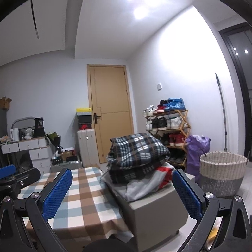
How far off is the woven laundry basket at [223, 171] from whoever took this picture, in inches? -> Its depth is about 22.8 inches.
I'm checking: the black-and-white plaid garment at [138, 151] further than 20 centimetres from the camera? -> yes
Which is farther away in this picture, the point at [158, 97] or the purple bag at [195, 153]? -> Farther: the point at [158, 97]
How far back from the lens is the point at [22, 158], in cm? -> The camera is 141.5 centimetres from the point at [22, 158].
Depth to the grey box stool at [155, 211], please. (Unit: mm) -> About 362 millimetres from the camera.
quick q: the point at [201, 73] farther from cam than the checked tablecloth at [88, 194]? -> yes
